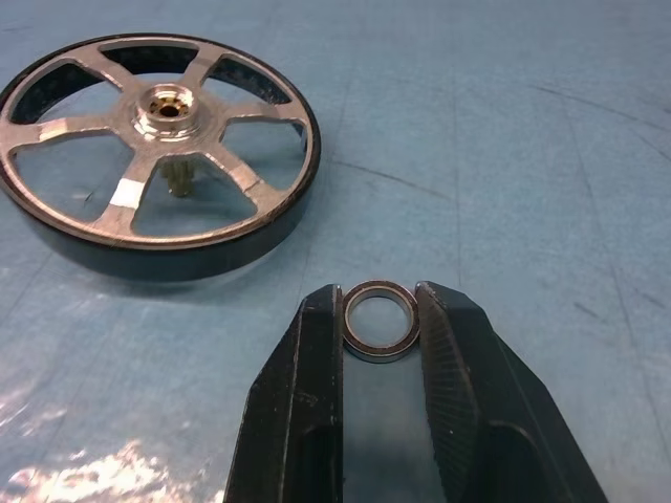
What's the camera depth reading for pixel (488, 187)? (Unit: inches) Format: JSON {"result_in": 5.4}
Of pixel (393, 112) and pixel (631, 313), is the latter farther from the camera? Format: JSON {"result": false}
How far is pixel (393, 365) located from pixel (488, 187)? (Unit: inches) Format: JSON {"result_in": 2.9}
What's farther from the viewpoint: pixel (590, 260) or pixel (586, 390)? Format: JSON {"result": "pixel (590, 260)"}
